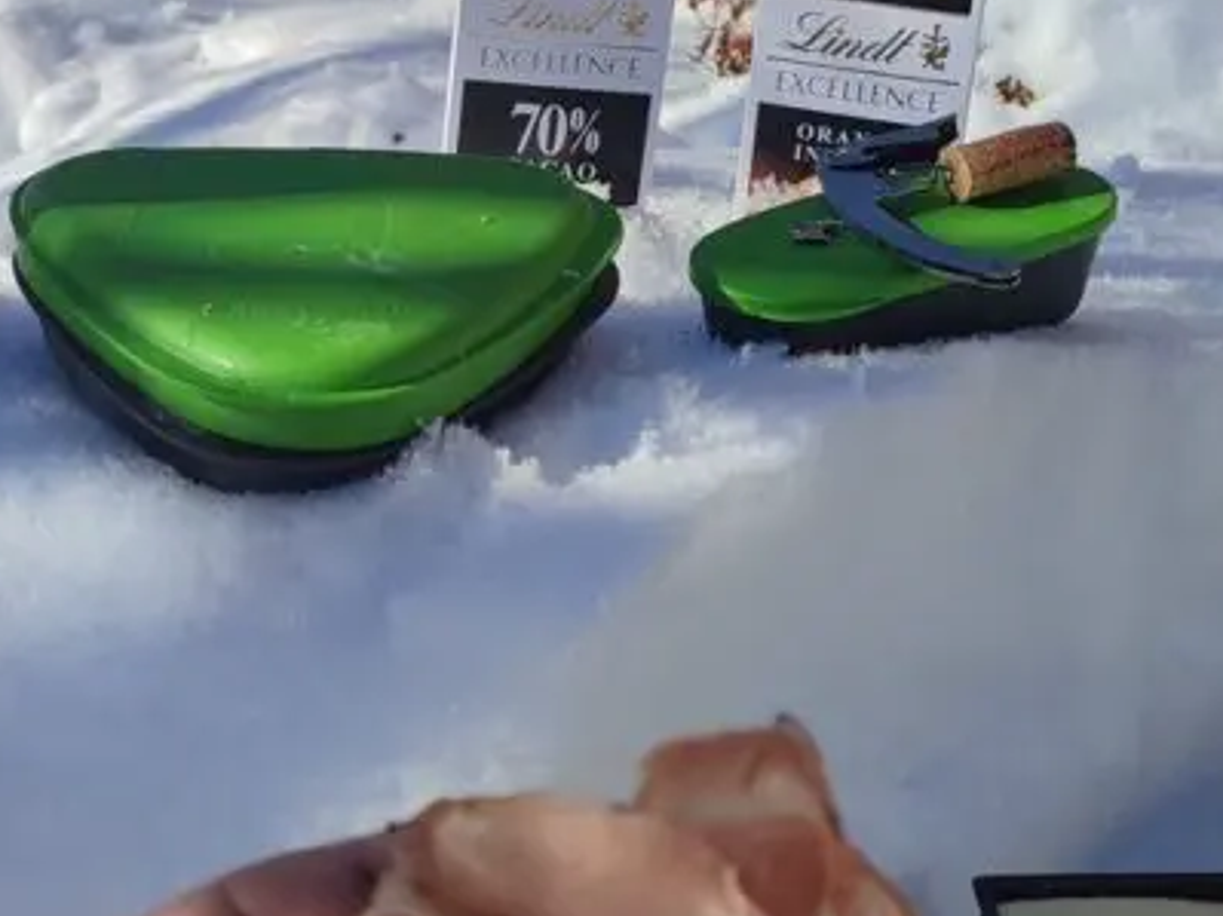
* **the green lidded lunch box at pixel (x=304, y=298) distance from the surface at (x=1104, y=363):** 23.9cm
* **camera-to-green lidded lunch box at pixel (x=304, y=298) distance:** 77.8cm
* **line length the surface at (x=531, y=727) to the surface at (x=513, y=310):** 12.9cm
